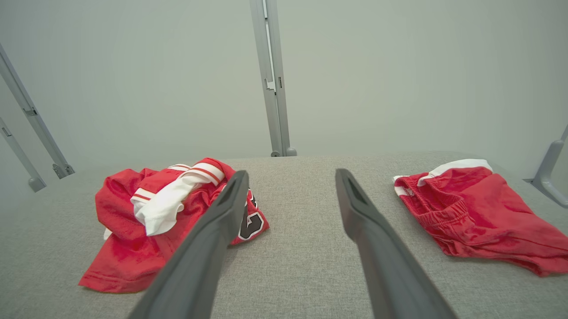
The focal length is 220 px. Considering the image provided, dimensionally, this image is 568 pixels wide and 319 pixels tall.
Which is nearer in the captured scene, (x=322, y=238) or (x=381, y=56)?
(x=322, y=238)

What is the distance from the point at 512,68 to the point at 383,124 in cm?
39.8

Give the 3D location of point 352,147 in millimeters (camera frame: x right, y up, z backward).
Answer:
(256, 45, -801)

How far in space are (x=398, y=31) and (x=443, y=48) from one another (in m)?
0.144

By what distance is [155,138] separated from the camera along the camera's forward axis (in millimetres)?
864

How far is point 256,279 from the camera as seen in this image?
0.240 m

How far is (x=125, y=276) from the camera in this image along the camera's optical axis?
0.237m

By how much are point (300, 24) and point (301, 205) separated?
561 mm

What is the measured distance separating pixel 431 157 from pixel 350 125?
34.3cm

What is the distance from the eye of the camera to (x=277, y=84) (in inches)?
28.63

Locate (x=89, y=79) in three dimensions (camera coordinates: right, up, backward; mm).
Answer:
(-709, 297, -780)

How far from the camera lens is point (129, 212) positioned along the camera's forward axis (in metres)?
0.277

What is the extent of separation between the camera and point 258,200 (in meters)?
0.355

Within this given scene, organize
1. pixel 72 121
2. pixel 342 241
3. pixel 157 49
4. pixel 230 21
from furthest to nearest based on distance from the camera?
pixel 72 121 > pixel 157 49 > pixel 230 21 > pixel 342 241

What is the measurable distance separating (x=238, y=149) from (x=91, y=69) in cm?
60.1

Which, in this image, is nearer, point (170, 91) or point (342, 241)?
point (342, 241)

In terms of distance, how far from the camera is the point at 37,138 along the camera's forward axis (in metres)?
0.897

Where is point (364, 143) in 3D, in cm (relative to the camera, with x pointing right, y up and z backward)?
(29.5, 5.8, -78.8)

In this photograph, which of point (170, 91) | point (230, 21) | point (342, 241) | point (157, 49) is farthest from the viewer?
point (170, 91)

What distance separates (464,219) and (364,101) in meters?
0.560

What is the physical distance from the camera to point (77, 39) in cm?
71.7

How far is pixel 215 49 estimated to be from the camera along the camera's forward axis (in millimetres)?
690

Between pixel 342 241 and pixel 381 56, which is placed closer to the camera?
pixel 342 241
